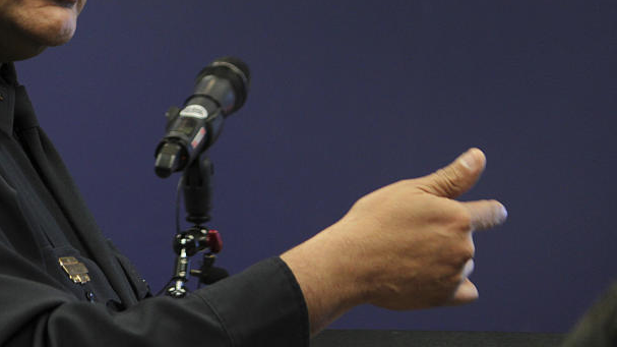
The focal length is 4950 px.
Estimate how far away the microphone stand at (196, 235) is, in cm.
387.7
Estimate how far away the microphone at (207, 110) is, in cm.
387.5
